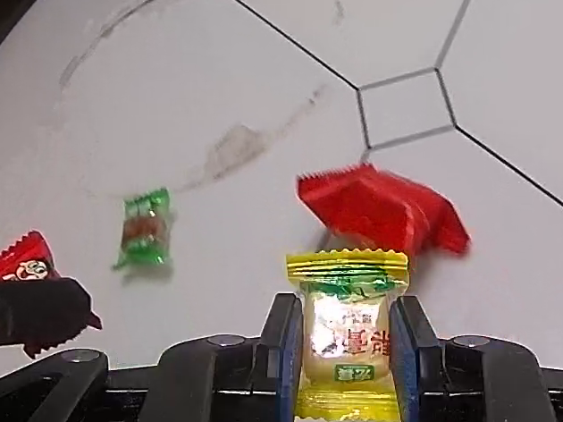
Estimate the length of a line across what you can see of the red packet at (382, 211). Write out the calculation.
Real size ≈ 7.9 cm
Opposite edges: (297, 178), (470, 245)
Size in pixels = √((470 - 297)² + (245 - 178)²) = 186 px
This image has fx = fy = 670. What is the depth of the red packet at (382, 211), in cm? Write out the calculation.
Depth = focal length × real size / size in pixels = 670 × 7.9 / 186 = 28.5 cm
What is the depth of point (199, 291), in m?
0.308
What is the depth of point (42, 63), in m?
0.489
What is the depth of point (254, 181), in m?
0.345
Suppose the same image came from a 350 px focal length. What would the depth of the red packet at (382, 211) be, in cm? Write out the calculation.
Depth = focal length × real size / size in pixels = 350 × 7.9 / 186 = 14.9 cm
